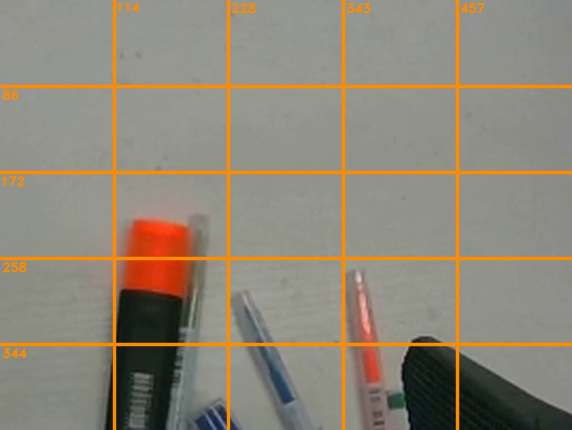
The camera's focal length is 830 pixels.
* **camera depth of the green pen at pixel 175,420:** 34cm
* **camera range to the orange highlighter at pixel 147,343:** 34cm
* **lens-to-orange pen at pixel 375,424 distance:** 37cm
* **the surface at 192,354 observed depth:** 36cm
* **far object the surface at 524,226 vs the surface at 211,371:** the surface at 524,226
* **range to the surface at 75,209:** 36cm
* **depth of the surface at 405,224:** 40cm
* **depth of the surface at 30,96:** 37cm
